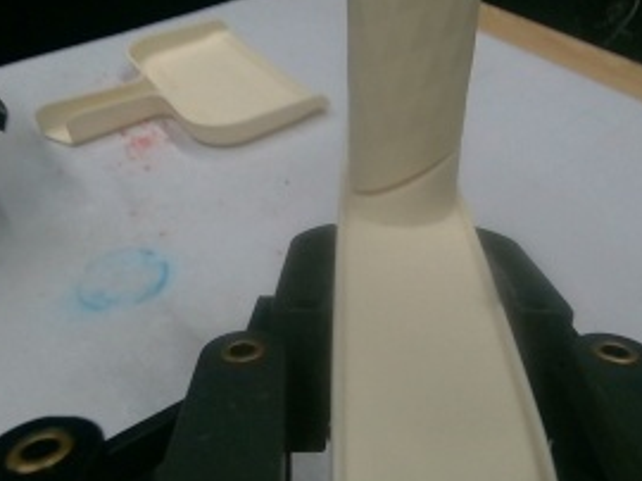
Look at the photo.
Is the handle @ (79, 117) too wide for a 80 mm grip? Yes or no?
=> no
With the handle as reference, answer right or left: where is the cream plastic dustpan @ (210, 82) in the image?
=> right
